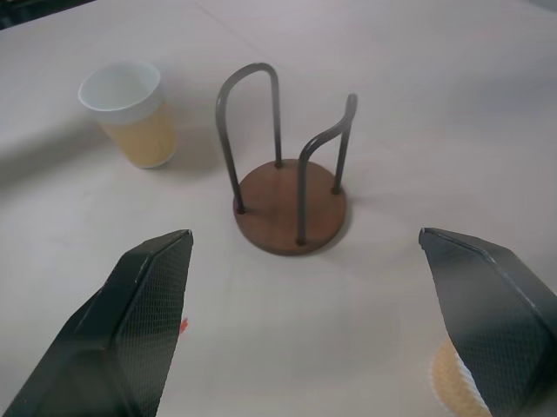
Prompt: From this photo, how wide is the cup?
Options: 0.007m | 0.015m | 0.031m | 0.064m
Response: 0.064m

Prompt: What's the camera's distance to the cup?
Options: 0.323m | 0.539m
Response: 0.323m

